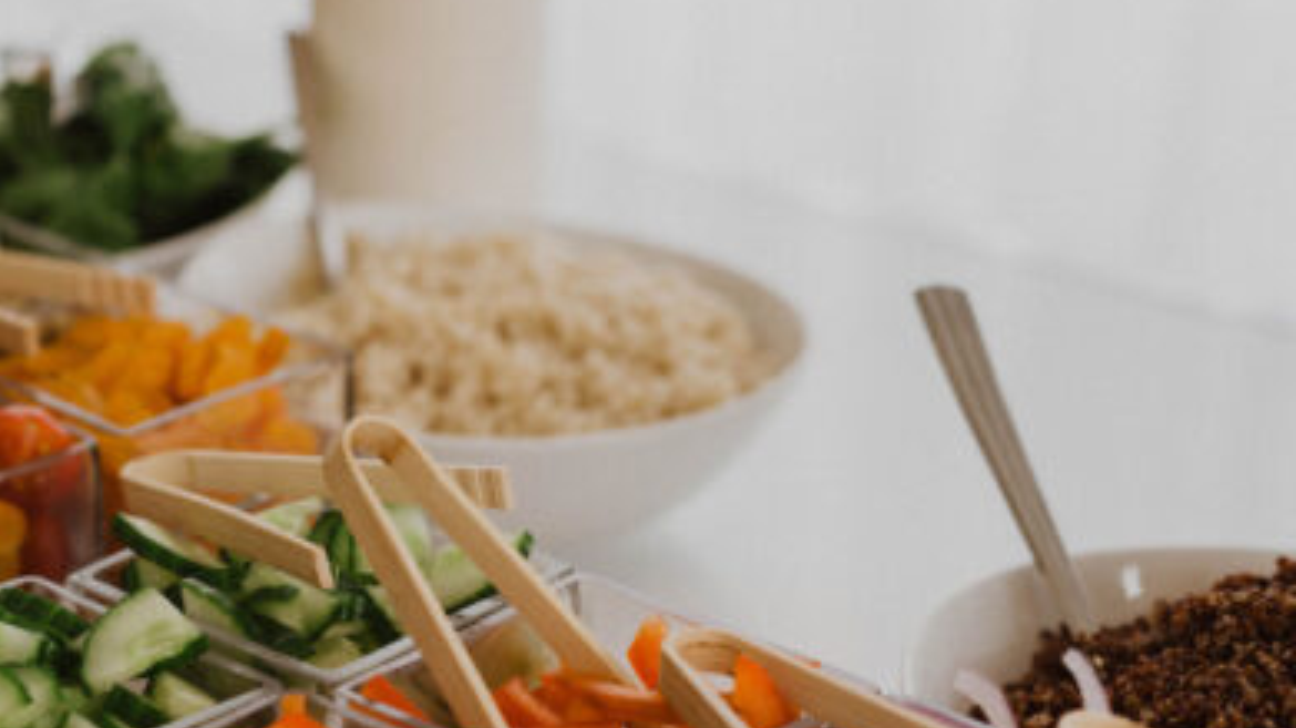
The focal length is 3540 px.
**How much does the white bowl of rice near (533, 350) measure along its longest side? I need it in inches.**
8.4

**What is the true 3D distance from the metal serving spoon near (1001, 447) to the wooden serving tong near (270, 480)? I need it in inches.**
9.5

